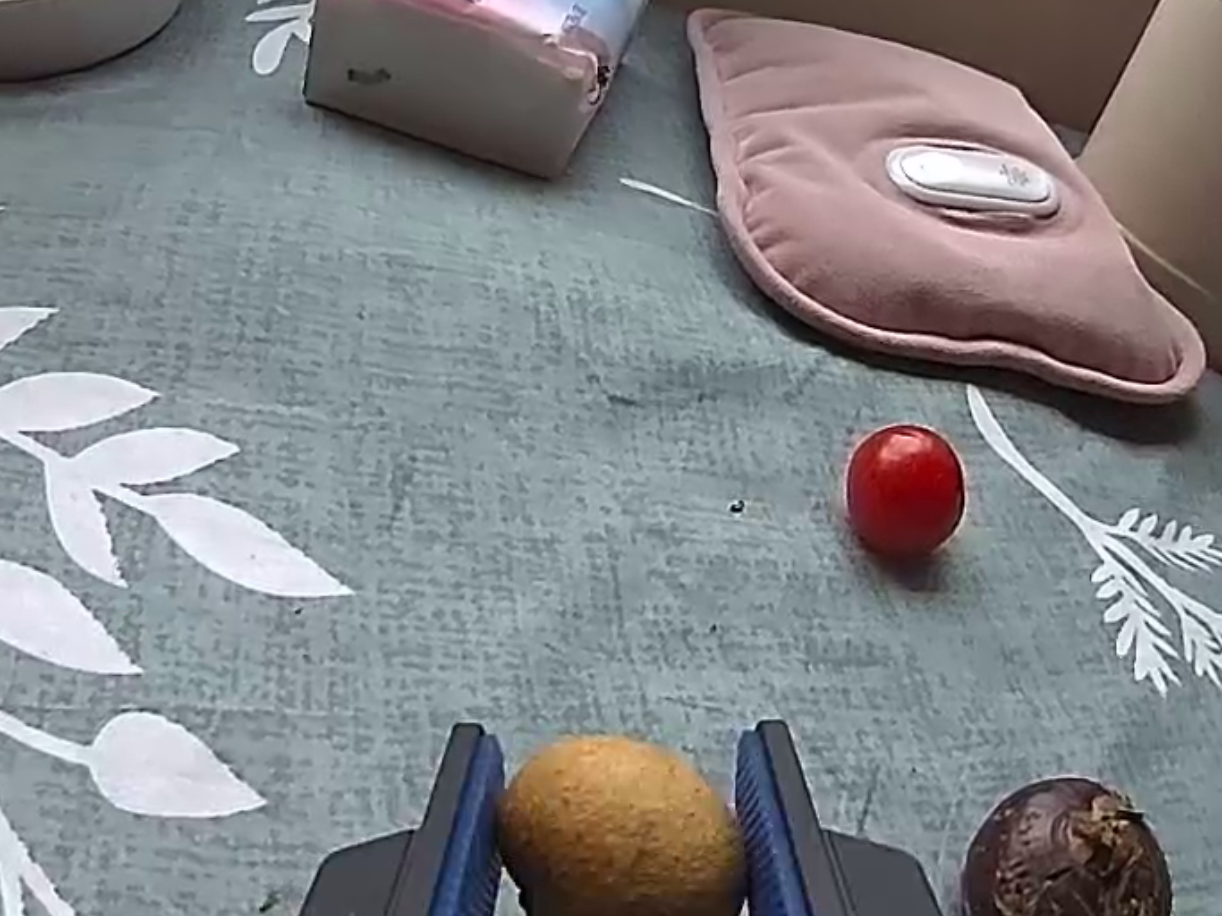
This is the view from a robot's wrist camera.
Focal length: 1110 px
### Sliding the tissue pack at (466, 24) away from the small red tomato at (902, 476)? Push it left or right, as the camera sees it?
left

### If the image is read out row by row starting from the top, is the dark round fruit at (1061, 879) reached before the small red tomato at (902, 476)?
no

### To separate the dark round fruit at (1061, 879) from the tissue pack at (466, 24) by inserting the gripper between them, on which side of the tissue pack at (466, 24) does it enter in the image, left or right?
right

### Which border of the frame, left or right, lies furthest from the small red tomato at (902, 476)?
left

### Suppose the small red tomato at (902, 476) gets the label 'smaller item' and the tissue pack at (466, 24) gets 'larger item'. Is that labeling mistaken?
no

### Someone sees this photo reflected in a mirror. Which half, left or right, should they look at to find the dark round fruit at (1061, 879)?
left

